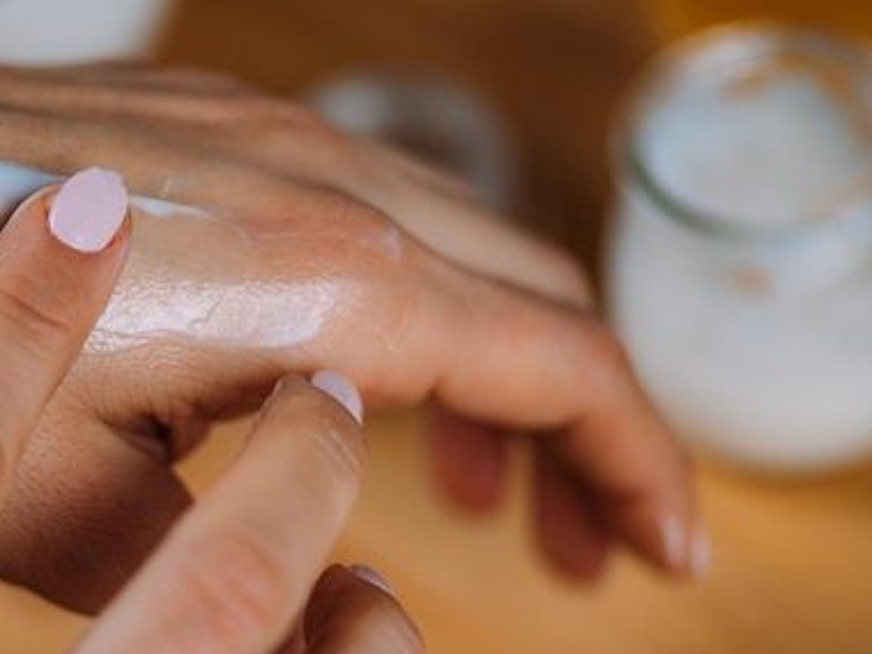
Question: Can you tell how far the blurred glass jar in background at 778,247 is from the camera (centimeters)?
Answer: 48.5

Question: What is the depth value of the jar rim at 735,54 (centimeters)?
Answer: 51.4

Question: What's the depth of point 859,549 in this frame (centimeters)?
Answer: 49.8

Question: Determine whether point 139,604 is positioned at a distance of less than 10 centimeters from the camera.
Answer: no

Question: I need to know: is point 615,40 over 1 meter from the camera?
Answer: no

